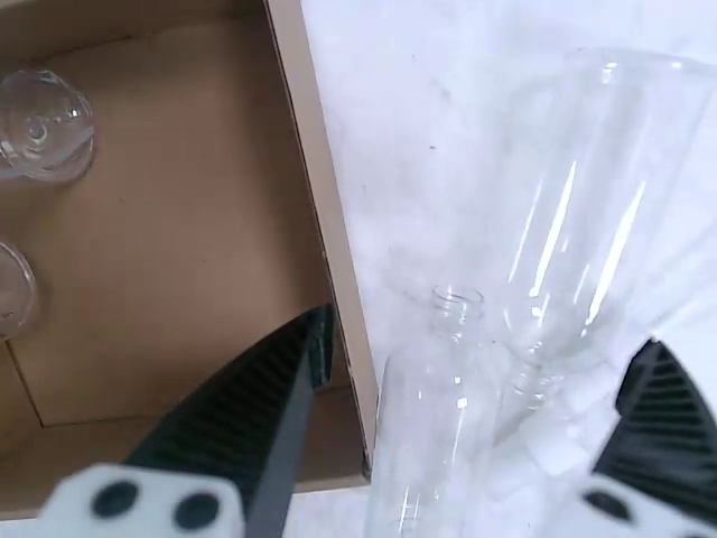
1. depth from camera for pixel x=585, y=337
(in millimeters)
189
2. Depth reading at the table at x=448, y=100 in millimeters?
171
3. Between pixel x=2, y=63 and pixel x=413, y=476, which is nearer the lens?
pixel x=2, y=63
4. Estimate the camera's range to the open-necked bottle at x=427, y=437. (in millimeters)
205
5. camera to pixel x=642, y=195 distance pls
(in millimeters)
175
